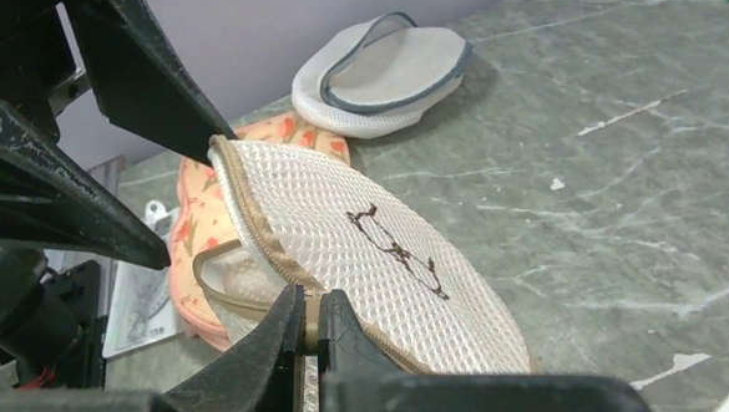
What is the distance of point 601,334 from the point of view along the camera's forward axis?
0.37 meters

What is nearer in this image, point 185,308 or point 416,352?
point 416,352

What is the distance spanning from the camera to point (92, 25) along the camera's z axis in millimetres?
199

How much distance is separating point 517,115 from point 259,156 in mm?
399

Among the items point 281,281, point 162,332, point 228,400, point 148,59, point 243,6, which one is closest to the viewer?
point 228,400

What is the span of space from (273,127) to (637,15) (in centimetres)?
41.9

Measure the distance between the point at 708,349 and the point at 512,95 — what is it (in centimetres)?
31.5

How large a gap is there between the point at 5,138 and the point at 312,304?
0.10m

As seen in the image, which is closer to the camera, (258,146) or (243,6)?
(258,146)

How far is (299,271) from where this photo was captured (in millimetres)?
167

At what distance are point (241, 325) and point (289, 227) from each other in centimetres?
3.9

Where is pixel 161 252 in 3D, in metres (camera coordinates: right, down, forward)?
(-0.069, 0.016, 0.179)

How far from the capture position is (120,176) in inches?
27.05

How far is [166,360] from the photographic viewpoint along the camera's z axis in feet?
1.51

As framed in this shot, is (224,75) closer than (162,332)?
No

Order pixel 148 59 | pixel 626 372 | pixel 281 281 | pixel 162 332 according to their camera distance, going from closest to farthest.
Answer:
pixel 281 281 < pixel 148 59 < pixel 626 372 < pixel 162 332

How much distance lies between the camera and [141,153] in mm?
714

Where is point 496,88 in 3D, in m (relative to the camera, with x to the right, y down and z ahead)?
(0.140, -0.124, 0.590)

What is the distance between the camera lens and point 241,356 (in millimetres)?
91

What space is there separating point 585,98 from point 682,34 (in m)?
0.13

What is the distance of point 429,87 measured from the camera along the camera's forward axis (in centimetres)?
54.9

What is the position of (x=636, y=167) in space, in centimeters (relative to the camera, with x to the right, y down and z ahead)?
(22.6, -3.2, 46.2)

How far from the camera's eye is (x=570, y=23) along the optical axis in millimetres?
633
